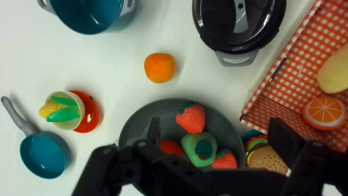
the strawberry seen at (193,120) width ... 4.8 centimetres
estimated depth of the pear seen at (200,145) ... 33.4 centimetres
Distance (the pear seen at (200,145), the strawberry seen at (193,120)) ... 4.4 centimetres
